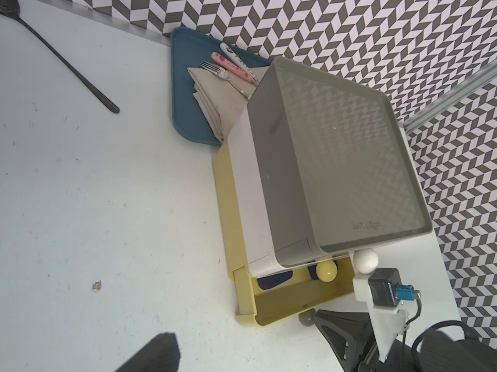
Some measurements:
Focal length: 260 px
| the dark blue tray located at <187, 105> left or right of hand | left |
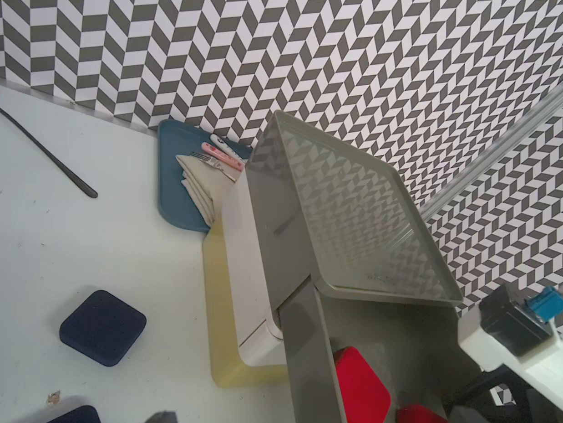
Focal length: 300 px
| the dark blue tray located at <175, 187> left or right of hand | left |
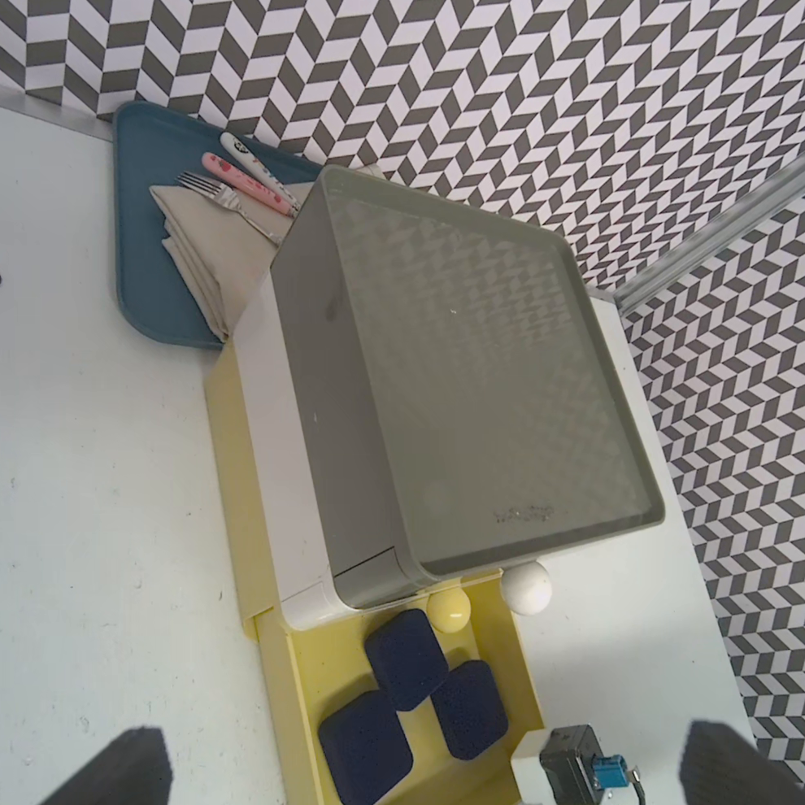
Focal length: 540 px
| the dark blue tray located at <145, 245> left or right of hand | left |
